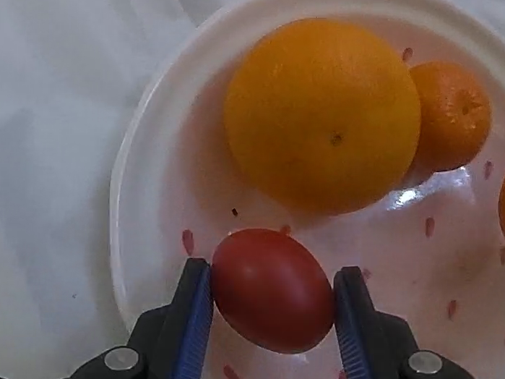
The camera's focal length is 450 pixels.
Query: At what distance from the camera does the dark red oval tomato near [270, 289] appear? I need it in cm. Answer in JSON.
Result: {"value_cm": 10.7}
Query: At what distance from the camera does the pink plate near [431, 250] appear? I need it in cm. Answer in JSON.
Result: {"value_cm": 17.4}
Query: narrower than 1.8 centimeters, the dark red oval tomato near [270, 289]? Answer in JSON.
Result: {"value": false}
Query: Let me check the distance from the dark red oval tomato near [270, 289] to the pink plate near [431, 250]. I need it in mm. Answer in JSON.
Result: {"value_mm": 94}
